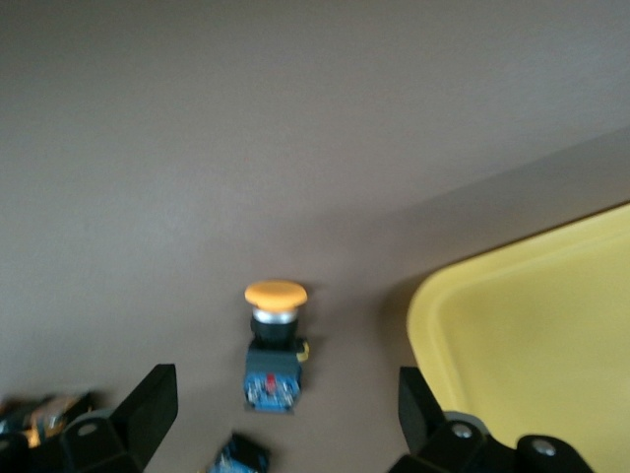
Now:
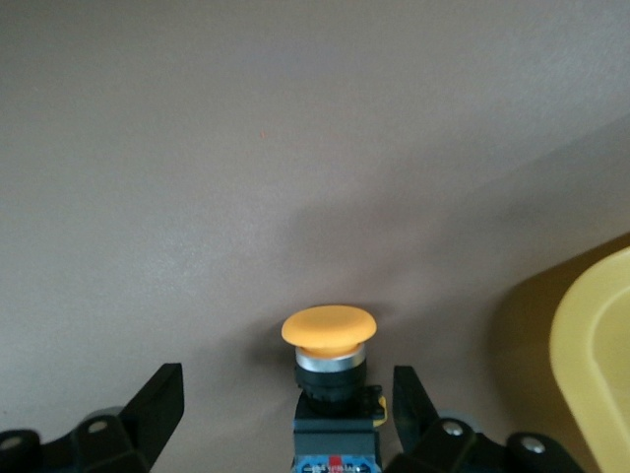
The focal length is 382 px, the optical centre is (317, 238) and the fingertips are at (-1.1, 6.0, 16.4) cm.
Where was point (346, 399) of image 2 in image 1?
[282, 341]
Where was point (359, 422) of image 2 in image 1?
[288, 353]
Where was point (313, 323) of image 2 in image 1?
[266, 291]
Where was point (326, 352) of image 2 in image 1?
[273, 311]
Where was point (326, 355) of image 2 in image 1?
[273, 313]
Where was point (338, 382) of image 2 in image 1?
[278, 330]
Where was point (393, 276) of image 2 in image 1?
[322, 265]
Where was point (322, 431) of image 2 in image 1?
[264, 357]
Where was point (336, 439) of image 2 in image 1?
[272, 363]
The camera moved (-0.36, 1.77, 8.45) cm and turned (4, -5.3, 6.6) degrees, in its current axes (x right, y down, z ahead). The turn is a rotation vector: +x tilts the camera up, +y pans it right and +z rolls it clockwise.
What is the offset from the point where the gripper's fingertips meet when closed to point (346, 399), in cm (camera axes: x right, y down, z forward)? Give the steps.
Same point in image 1: (282, 341)
Lens distortion: small
Without the rotation = (282, 341) rotated by (-4, 5.3, -6.6) degrees = (331, 371)
Disparity in y = 371 - 399 = -28 px
Pixels from centre = 371 - 238 = 133 px
Depth = (focal length * move down - pixels from centre * move ahead) / disparity = (382 * 1.77 - 133 * 8.45) / (-28) = (676.14 - 1123.85) / (-28) = -447.71 / (-28) = 16.0 cm
Right of the camera = (x - centre x) * depth / focal length = (346 - 317) * 16.0 / 382 = 1.2 cm
Down from the camera = (y - centre y) * depth / focal length = (399 - 238) * 16.0 / 382 = 6.7 cm
From the fingertips = (right, down, depth) - fingertips = (1.2, 6.7, 16.0) - (-1.1, 6.0, 16.4) = (2.3, 0.7, -0.4) cm
Between the fingers? maybe
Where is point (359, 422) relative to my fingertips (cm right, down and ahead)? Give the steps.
Same point in image 1: (288, 353)
Lens distortion: small
Without the rotation = (288, 353) rotated by (-4, 5.3, -6.6) degrees = (338, 383)
Disparity in y = 383 - 422 = -39 px
Pixels from centre = 383 - 238 = 145 px
Depth = (focal length * move down - pixels from centre * move ahead) / disparity = (382 * 1.77 - 145 * 8.45) / (-39) = (676.14 - 1225.25) / (-39) = -549.11 / (-39) = 14.1 cm
Right of the camera = (x - centre x) * depth / focal length = (359 - 317) * 14.1 / 382 = 1.6 cm
Down from the camera = (y - centre y) * depth / focal length = (422 - 238) * 14.1 / 382 = 6.8 cm
From the fingertips = (right, down, depth) - fingertips = (1.6, 6.8, 14.1) - (-1.1, 6.0, 16.4) = (2.7, 0.8, -2.3) cm
Between the fingers? maybe
